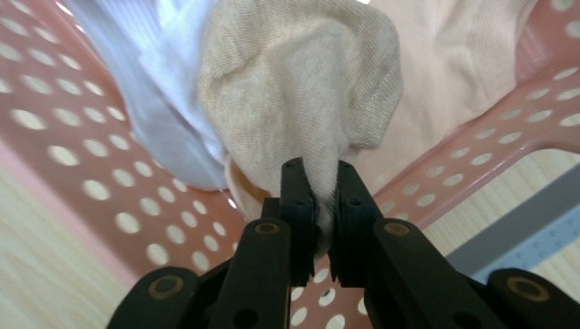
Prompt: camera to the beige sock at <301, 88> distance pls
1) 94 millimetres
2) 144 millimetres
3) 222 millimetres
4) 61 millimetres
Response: 1) 94 millimetres

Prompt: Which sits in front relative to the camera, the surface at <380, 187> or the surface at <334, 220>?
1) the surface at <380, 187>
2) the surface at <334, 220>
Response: 2) the surface at <334, 220>

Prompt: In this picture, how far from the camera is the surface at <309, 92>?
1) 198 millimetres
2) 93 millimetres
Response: 2) 93 millimetres

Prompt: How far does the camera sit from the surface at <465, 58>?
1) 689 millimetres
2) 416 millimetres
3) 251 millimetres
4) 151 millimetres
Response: 4) 151 millimetres

